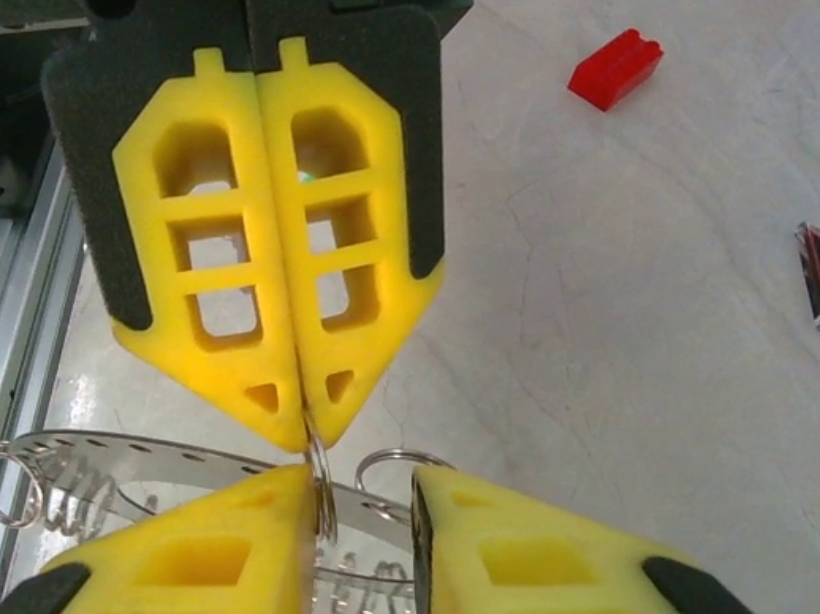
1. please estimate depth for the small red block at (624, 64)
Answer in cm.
Approximately 40.9 cm.
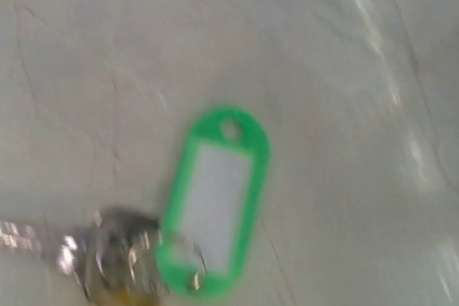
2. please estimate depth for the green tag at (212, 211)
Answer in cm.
Approximately 12.3 cm.
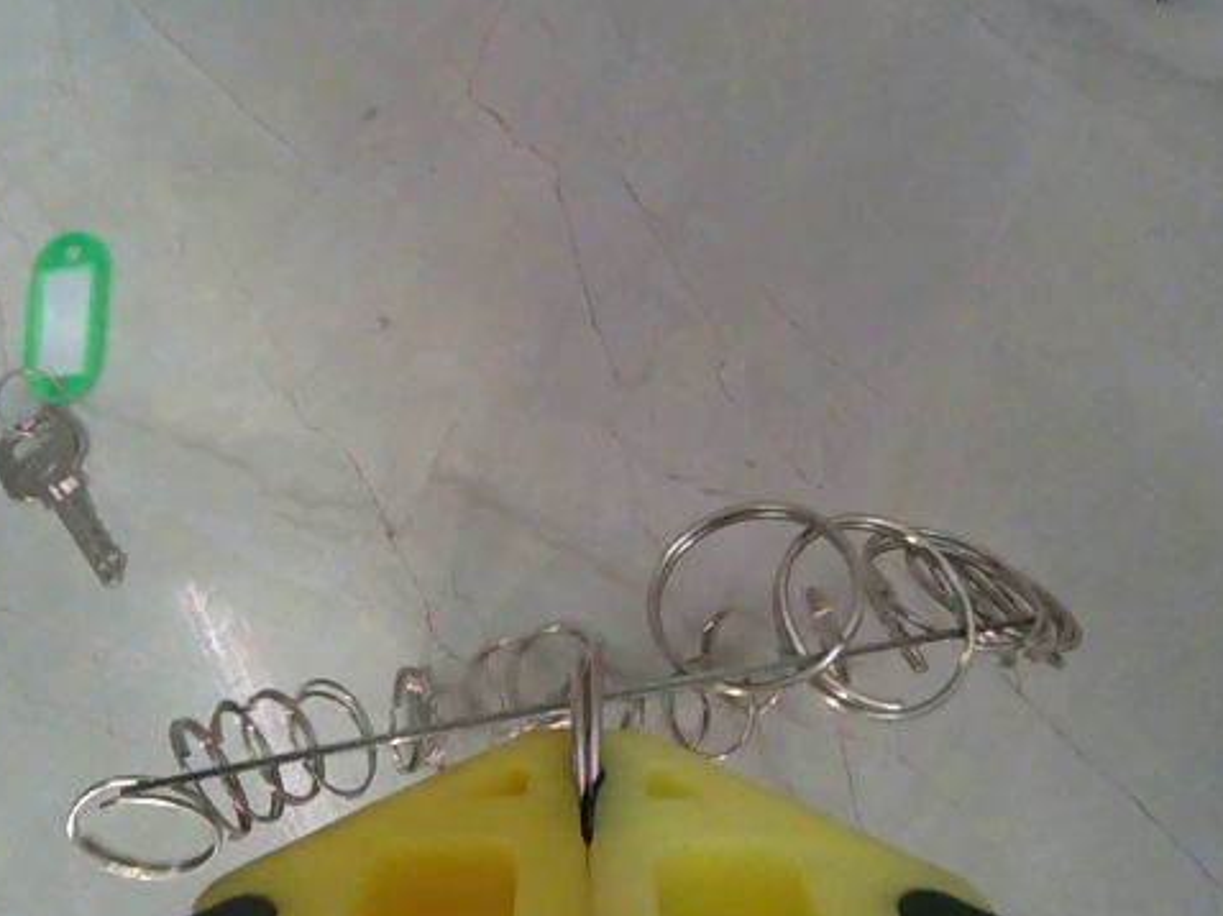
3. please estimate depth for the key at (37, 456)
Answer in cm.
Approximately 26.6 cm.
